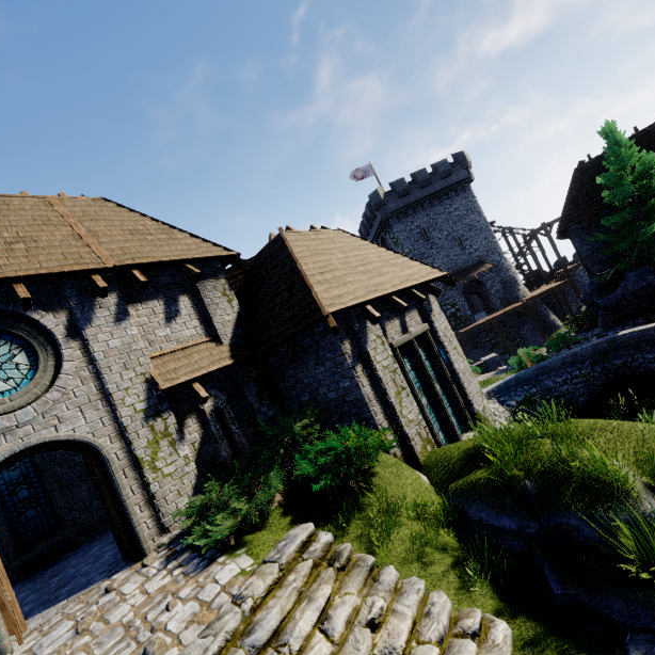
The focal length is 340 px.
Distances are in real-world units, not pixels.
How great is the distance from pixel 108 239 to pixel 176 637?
8.30 m

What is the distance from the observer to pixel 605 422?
231 inches

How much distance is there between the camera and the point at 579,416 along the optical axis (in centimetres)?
1396

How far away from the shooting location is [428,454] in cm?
851

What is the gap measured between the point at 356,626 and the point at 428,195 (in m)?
38.5

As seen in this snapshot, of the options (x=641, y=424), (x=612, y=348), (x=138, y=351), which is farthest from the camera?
(x=612, y=348)

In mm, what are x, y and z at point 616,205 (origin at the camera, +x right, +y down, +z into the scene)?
(16617, -7008, 19621)

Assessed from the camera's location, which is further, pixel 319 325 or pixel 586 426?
pixel 319 325

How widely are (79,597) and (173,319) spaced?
576cm

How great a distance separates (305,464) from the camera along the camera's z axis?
6.65 metres

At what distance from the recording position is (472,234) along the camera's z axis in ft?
121

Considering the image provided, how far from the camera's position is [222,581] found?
500 centimetres

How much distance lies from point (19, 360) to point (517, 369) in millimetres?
18879

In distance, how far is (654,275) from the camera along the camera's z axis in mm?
16953

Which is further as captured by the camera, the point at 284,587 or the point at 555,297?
the point at 555,297

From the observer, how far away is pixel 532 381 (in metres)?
15.1

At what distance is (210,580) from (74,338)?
5424 mm

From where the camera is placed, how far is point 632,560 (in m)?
4.10

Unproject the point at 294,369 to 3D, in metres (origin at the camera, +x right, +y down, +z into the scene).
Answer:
(-0.89, 1.17, 9.40)

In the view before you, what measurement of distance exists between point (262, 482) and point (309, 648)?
3312mm

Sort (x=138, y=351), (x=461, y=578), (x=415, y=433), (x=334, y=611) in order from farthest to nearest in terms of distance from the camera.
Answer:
(x=415, y=433) > (x=138, y=351) > (x=461, y=578) > (x=334, y=611)

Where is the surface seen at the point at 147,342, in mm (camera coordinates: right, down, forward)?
(-4284, 378, 8174)

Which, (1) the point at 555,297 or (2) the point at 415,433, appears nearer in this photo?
(2) the point at 415,433
